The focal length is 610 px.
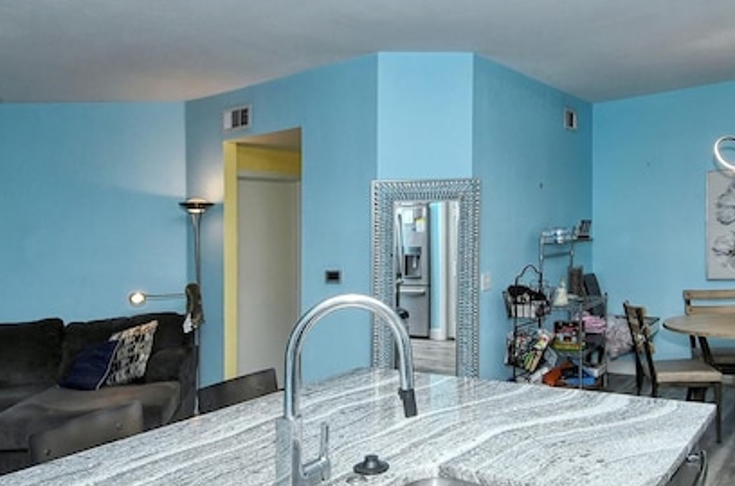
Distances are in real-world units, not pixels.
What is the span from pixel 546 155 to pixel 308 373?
2539 mm

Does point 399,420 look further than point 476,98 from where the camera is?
No

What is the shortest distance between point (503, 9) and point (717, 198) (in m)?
2.97

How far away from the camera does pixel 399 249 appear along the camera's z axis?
4.06 metres

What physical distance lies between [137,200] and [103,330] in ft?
4.21

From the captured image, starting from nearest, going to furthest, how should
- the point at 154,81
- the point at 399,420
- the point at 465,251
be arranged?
the point at 399,420
the point at 465,251
the point at 154,81

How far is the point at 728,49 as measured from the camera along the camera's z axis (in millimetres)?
4031

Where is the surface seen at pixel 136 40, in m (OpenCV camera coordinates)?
(-1.37, -1.20, 3.89)

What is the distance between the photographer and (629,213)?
18.2ft

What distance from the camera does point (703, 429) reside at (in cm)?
139

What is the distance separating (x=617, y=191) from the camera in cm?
562

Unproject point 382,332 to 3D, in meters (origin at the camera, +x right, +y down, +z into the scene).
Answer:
(0.11, 0.60, 4.08)

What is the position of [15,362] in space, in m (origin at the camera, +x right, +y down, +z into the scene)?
(-2.39, 0.83, 4.37)

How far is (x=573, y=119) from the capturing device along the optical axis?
5335 millimetres

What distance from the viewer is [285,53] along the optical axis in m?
4.11

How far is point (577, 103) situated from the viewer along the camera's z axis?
17.8 ft

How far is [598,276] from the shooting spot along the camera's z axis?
5696 mm

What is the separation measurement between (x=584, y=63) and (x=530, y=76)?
429 mm

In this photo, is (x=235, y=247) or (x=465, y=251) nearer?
(x=465, y=251)

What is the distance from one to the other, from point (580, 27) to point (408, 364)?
3.22 m

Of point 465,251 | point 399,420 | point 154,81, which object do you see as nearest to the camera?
point 399,420

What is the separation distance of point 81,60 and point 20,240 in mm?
1864
